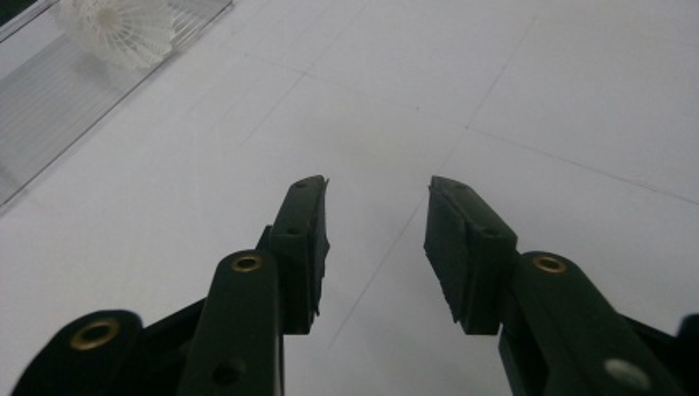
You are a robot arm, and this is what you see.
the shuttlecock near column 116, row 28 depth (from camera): 293 millimeters
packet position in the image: can't see any packet
